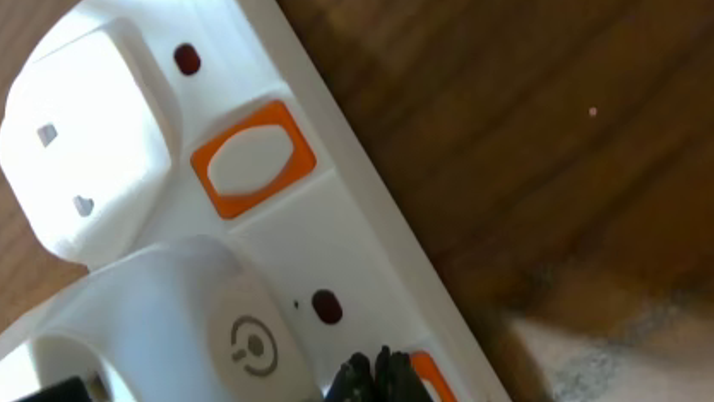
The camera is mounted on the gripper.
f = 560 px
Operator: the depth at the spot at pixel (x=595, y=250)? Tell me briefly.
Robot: It's 110 mm away.
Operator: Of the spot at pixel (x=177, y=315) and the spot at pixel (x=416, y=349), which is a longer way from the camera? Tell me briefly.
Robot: The spot at pixel (x=416, y=349) is the farther one.
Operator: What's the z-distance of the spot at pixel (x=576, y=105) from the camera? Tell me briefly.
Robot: Roughly 108 mm.
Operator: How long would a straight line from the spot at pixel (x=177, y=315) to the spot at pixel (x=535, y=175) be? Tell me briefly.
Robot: roughly 73 mm
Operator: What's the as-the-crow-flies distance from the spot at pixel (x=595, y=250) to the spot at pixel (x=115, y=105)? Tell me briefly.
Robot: About 102 mm.
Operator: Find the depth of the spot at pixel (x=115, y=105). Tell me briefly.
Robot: I'd estimate 115 mm.
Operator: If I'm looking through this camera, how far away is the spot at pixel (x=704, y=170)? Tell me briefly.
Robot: 101 mm or so.
